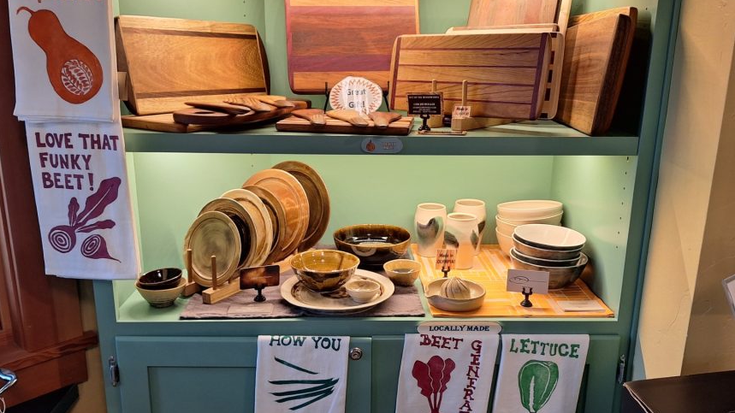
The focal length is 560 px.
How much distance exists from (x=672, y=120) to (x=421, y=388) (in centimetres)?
92

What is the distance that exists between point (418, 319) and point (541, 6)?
96 cm

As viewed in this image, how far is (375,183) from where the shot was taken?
1942 millimetres

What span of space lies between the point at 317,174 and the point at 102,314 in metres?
0.76

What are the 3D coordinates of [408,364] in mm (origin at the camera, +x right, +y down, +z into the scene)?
(109, 420, 1492)

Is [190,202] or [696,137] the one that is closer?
[696,137]

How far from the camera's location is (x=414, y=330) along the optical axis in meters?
1.48

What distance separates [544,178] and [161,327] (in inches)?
51.8

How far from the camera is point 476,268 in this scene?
181cm

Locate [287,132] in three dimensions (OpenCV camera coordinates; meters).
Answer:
(-0.20, -0.19, 1.42)

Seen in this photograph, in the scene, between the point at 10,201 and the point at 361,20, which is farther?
the point at 361,20

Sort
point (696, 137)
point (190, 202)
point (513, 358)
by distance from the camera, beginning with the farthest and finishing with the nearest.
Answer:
point (190, 202)
point (513, 358)
point (696, 137)

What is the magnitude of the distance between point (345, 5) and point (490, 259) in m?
0.94

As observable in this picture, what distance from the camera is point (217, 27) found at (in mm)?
1688

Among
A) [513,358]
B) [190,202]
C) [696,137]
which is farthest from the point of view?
[190,202]

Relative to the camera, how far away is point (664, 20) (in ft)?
4.29

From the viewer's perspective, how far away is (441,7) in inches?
71.8

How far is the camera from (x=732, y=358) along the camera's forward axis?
1346mm

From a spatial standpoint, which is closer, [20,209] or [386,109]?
[20,209]

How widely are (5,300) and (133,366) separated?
38cm

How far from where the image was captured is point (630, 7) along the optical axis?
1.36 metres

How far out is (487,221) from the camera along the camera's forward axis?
2.00 meters

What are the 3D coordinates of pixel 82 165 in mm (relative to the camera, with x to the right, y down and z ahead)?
(-695, -100, 1371)
